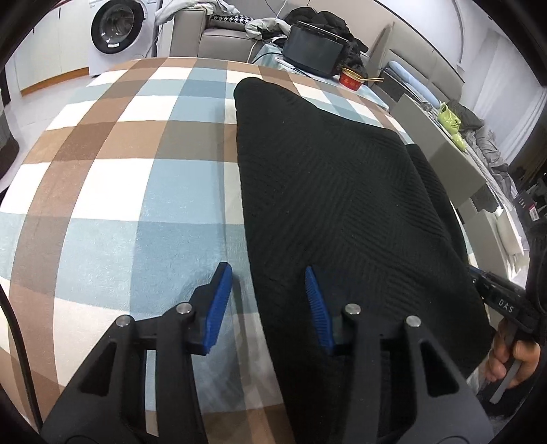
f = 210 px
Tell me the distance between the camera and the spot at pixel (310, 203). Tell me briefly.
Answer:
The spot at pixel (310, 203) sits about 155 mm away.
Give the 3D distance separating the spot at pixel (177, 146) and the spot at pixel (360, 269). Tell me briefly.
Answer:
It's about 193 mm.
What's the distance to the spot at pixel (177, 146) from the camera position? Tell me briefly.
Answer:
The depth is 184 mm.
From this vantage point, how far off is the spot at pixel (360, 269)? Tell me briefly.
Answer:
It's about 141 mm away.
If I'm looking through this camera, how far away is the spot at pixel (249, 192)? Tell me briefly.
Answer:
The camera is 152 mm from the spot at pixel (249, 192).
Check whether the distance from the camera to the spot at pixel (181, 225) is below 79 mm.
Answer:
no
